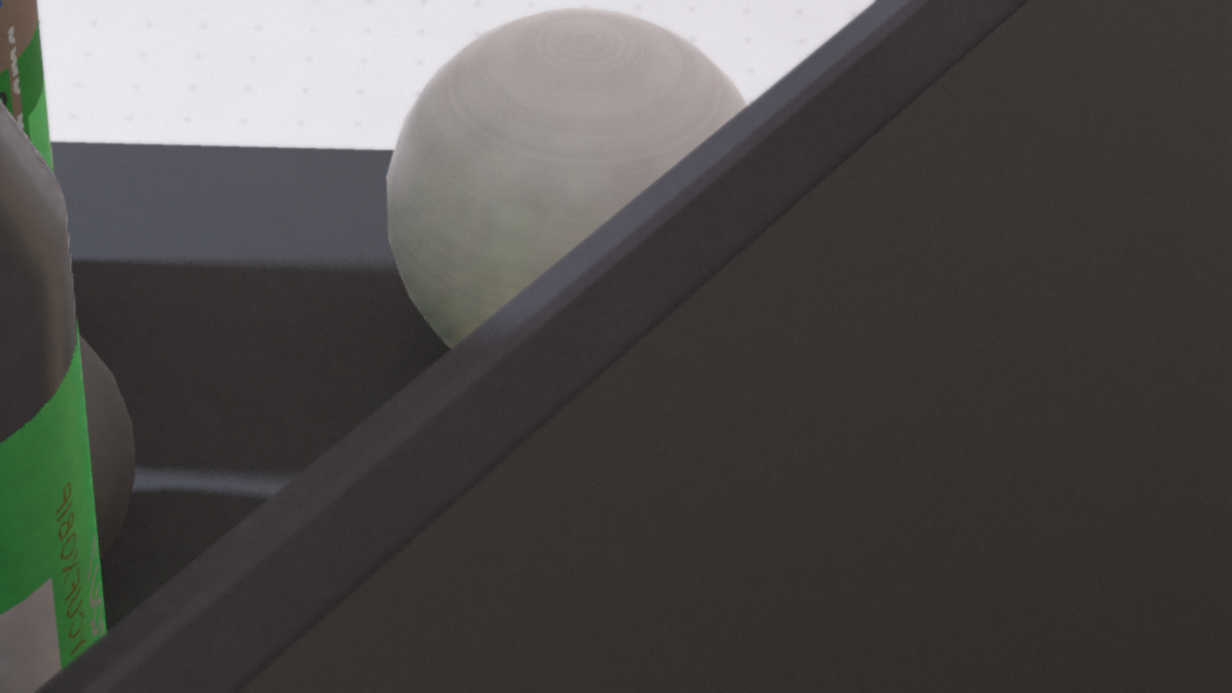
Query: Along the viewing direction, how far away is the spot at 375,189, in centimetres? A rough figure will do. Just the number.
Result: 65
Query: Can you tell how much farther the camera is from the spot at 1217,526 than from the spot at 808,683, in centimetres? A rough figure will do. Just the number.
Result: 6
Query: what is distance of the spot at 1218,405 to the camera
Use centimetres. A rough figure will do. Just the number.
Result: 40
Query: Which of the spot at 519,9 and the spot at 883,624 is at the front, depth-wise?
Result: spot at 883,624
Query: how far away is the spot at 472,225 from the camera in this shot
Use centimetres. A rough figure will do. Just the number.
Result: 56
